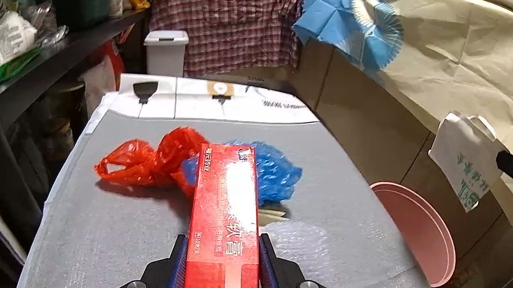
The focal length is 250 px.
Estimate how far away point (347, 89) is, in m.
0.838
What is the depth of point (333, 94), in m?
0.933
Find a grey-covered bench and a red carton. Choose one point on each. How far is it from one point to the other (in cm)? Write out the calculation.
Grey-covered bench: at (110, 239), depth ≈ 23.8 cm
Red carton: at (223, 234), depth ≈ 11.4 cm
Gap in the image plane ≈ 12.6 cm
Depth gap = 23.8 - 11.4 = 12.4 cm
Total distance = √(gap in the image plane² + depth gap²) = √(12.6² + 12.4²) = 17.7 cm
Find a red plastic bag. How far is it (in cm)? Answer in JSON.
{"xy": [147, 162], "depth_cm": 28.1}
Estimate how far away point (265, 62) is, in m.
1.225
